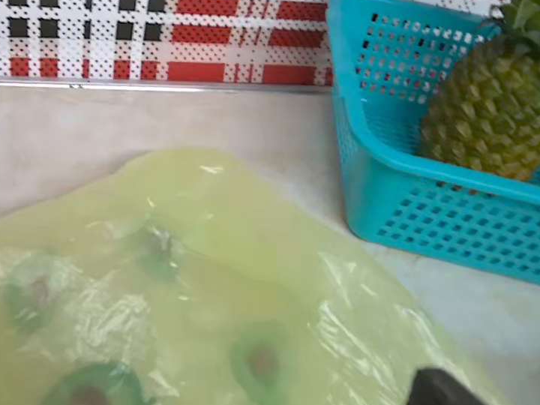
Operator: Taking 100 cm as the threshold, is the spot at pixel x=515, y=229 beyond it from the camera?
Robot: no
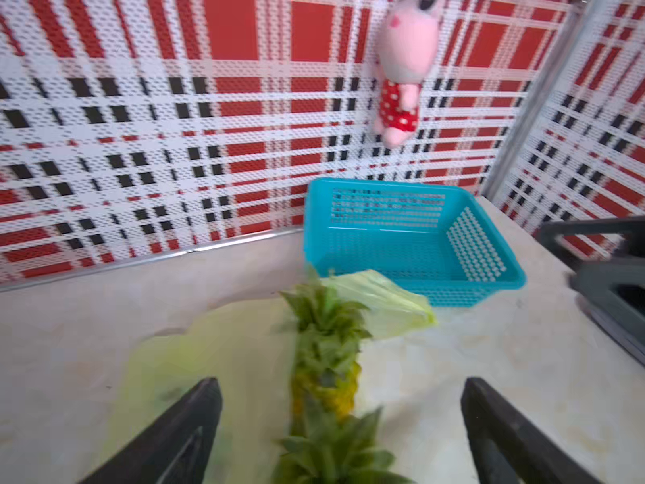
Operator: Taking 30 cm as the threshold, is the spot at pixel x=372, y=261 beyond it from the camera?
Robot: yes
